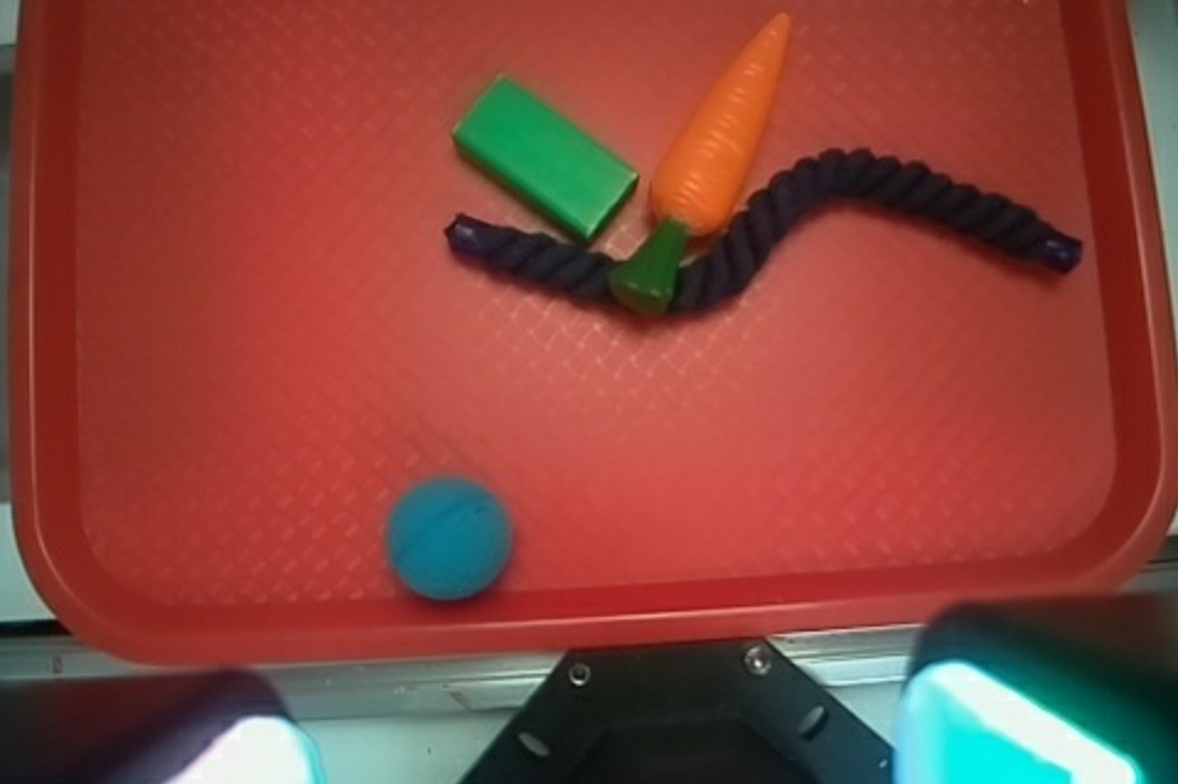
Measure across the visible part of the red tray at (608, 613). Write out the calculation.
True span ≈ 41.7 cm
Edge pixels: (12, 261), (1154, 208)
Span in the image = √((1154 − 12)² + (261 − 208)²) = 1143 px
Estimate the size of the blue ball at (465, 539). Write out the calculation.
True span ≈ 4.0 cm
Edge pixels: (387, 539), (512, 539)
Span in the image = 512 − 387 = 125 px
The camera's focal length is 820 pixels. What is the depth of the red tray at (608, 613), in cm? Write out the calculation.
Depth = focal length × true span ÷ span in the image = 820 × 41.7 ÷ 1143 = 29.9 cm
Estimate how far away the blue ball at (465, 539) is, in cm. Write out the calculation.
Depth = focal length × true span ÷ span in the image = 820 × 4.0 ÷ 125 = 26.2 cm
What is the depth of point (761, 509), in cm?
29.2
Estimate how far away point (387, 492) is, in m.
0.29
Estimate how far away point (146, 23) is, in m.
0.29
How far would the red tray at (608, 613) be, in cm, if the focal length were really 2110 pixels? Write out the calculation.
Depth = focal length × true span ÷ span in the image = 2110 × 41.7 ÷ 1143 = 77.0 cm
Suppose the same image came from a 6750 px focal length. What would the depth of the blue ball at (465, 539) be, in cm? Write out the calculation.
Depth = focal length × true span ÷ span in the image = 6750 × 4.0 ÷ 125 = 216.0 cm
